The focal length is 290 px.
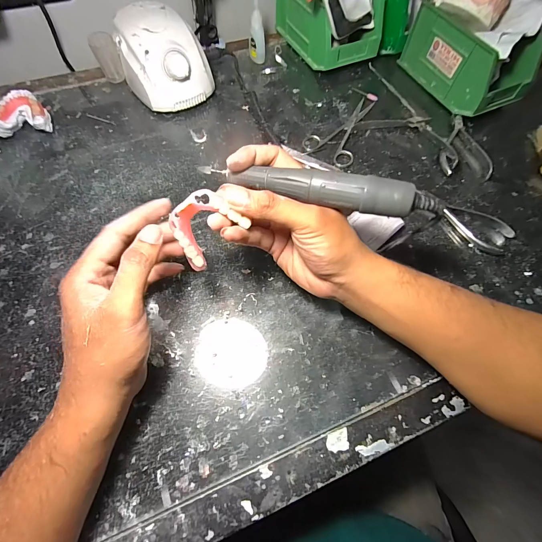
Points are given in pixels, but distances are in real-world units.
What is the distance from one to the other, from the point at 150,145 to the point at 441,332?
1.337 feet

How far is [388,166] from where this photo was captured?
39.2 centimetres

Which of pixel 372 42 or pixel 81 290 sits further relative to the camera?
pixel 372 42

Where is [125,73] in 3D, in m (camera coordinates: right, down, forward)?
(-0.206, -0.280, 0.416)

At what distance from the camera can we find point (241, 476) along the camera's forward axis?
239 millimetres

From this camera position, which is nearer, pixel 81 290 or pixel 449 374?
pixel 81 290

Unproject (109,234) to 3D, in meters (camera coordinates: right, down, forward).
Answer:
(-0.121, -0.027, 0.221)

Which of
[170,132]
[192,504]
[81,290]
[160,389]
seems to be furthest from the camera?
[170,132]

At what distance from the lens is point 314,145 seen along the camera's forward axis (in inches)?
15.94

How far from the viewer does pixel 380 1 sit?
0.43m

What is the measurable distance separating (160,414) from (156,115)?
1.297 ft

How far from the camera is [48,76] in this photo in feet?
1.49

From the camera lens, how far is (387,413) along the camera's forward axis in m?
0.26

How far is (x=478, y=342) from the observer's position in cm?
22.5

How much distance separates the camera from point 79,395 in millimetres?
191

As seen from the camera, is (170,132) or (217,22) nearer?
(170,132)

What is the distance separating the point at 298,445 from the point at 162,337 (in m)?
0.16

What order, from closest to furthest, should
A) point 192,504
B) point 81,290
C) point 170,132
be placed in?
point 81,290 → point 192,504 → point 170,132

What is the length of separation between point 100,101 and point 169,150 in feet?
0.50

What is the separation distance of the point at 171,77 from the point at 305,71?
223 mm

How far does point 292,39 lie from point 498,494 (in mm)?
1207

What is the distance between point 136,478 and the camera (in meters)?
0.23

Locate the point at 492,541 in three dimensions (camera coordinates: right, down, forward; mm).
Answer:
(603, 734, 797)
